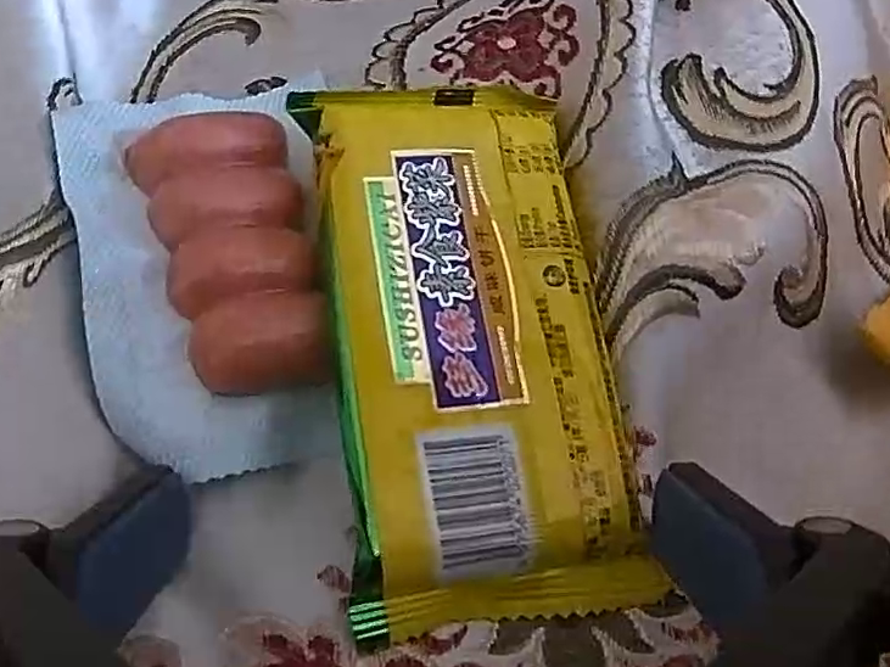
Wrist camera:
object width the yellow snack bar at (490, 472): 4.9 centimeters
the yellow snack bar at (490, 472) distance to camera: 15.2 centimeters
